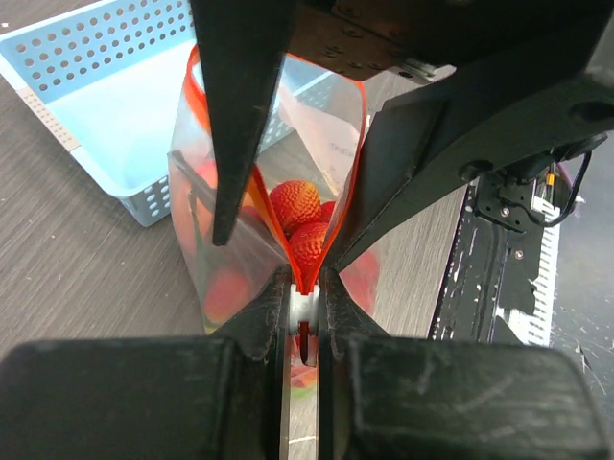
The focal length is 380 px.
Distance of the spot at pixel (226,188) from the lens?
0.120 metres

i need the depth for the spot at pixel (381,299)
0.393 metres

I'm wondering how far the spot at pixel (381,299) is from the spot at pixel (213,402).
0.375 metres

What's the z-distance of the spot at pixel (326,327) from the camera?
0.087 metres

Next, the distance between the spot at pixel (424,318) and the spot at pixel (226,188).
0.329 metres

